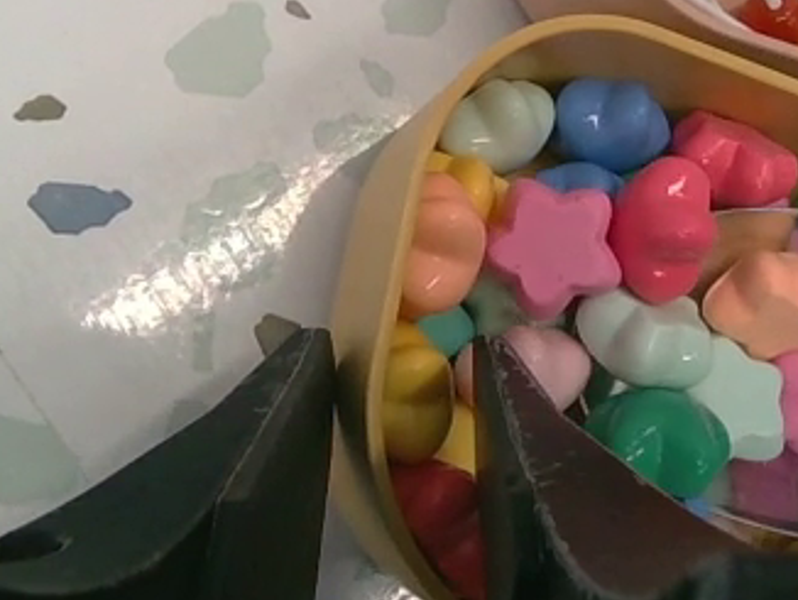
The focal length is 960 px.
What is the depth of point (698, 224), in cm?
16.1
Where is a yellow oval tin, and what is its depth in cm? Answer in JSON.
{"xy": [356, 312], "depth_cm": 14.6}
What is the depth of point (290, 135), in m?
0.18
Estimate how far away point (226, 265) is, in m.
0.17
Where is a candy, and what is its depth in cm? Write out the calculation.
Position in the image: (635, 263)
Edges: (651, 165), (675, 298)
Size in pixels = √((675 - 651)² + (298 - 165)²) = 135 px
True size ≈ 2.3 cm
Depth = focal length × true size / size in pixels = 960 × 2.3 / 135 = 16.4 cm
